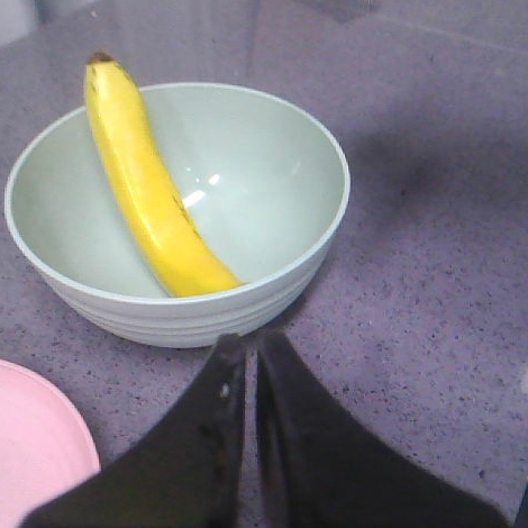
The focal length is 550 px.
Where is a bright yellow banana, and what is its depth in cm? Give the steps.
Pixel: (184, 264)
Opposite edges: (116, 196), (167, 169)
Size in the image = √((167 − 116)² + (196 − 169)²) = 58 px
Real size ≈ 3.6 cm
Depth = focal length × real size ÷ size in the image = 550 × 3.6 ÷ 58 = 34.1 cm
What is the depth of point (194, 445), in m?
0.070
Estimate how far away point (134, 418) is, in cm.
31.1
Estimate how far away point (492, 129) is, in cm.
52.3
